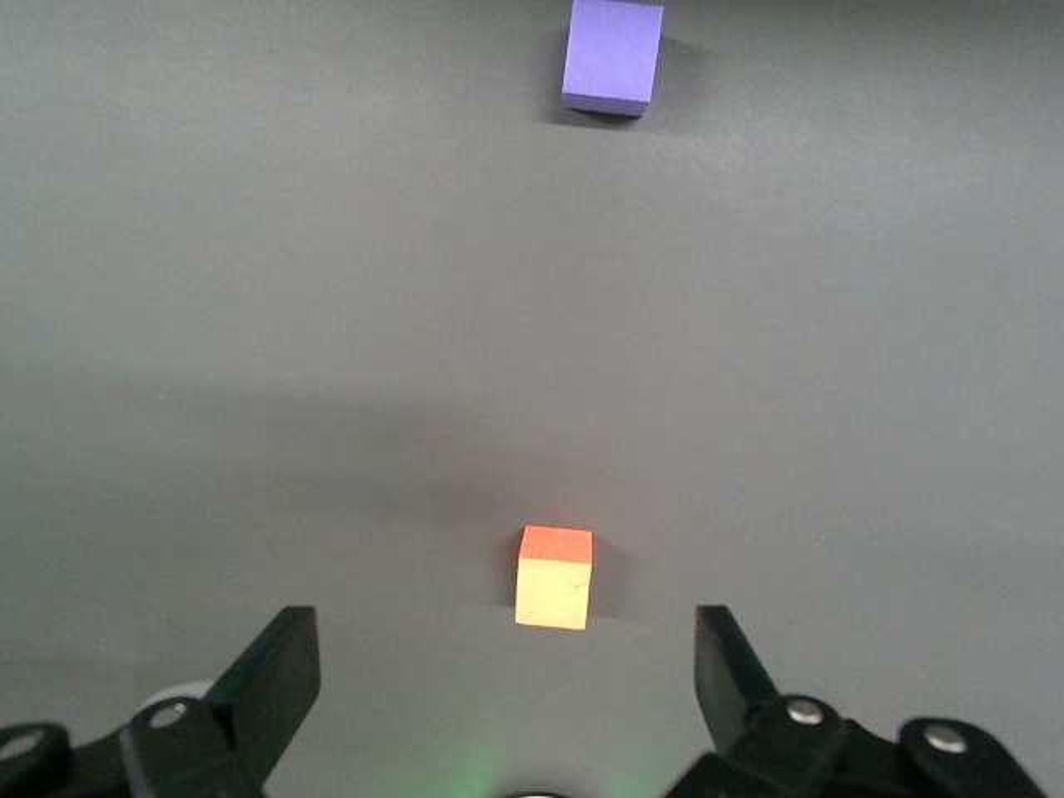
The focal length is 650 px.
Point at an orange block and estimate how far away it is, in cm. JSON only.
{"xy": [556, 556], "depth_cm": 53.3}
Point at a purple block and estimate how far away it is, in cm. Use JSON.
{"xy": [615, 37], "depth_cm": 42.6}
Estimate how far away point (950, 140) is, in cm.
48.0
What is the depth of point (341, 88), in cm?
50.4
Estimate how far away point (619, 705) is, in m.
0.623
